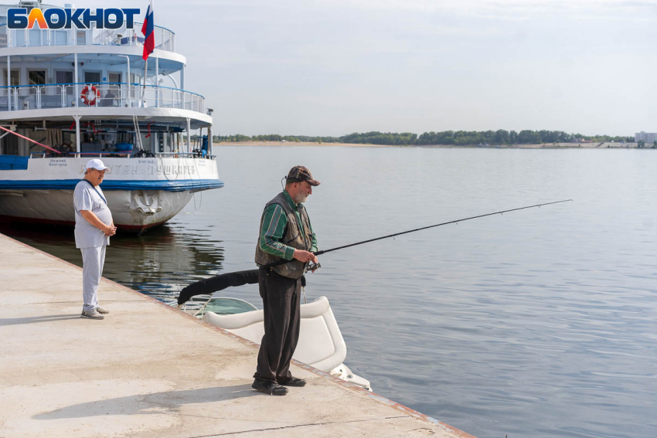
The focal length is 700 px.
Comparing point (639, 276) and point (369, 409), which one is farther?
point (639, 276)

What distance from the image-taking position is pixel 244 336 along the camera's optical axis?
7.97 metres

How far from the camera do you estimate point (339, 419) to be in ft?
15.6

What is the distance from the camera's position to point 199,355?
20.7ft

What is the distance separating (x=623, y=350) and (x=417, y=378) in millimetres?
3550

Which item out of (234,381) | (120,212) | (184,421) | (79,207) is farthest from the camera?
(120,212)

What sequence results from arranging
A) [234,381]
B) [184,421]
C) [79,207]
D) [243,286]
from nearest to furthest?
[184,421]
[234,381]
[79,207]
[243,286]

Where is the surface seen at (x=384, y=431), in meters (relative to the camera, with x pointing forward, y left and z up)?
(4.57, -0.36, -1.38)

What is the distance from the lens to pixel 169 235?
23.9 meters

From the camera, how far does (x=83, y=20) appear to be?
69.1ft

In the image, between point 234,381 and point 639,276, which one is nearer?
point 234,381

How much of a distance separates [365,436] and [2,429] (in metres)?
2.27

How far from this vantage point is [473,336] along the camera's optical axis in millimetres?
11133

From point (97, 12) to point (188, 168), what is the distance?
17.6 ft

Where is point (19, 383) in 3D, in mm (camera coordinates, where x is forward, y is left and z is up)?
(5375, 2361, -1259)

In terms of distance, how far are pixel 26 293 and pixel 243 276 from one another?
2737 millimetres

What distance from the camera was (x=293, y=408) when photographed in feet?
16.3

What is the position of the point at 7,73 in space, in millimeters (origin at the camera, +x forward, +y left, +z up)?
(23062, 10537, 4768)

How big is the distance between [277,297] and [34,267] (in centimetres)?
721

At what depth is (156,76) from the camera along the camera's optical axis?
68.4 feet

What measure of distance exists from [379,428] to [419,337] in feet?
21.5

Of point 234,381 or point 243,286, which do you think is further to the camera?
point 243,286

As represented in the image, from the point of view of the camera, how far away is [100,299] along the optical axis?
28.9ft
